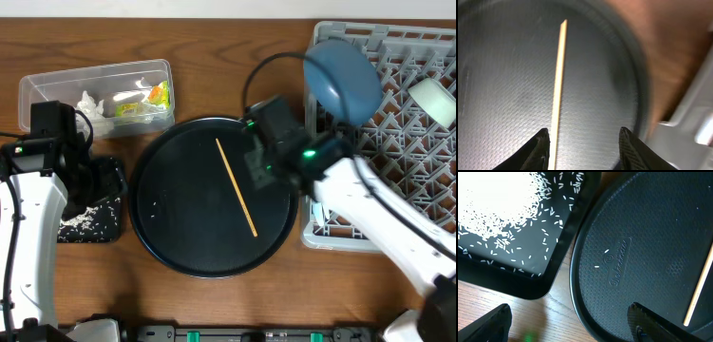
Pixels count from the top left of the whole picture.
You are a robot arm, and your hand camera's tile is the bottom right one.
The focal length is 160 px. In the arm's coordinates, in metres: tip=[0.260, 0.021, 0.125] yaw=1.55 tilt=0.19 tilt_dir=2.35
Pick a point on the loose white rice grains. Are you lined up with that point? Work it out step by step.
Loose white rice grains: pixel (488, 199)
Spot straight below the gripper: (557, 252)
Gap right in the picture ~ -0.083 m
Gap up in the picture ~ 0.068 m
Picture right, in the arm's axes = (cos(yaw), sin(yaw)) = (cos(1.55), sin(1.55)) = (0.021, 1.000)
Picture up, in the arm's axes = (-sin(yaw), cos(yaw)) = (-1.000, 0.021)
Move = gap right * picture right + gap up * picture up = -0.083 * (0.021, 1.000) + 0.068 * (-1.000, 0.021) = (-0.070, -0.082) m
Goal = tip + move = (0.260, 0.021) + (-0.070, -0.082) = (0.190, -0.061) m
Length of the move = sqrt((-0.070)**2 + (-0.082)**2) = 0.108 m
Lined up (within 0.02 m)? 0.108 >= 0.02, so no
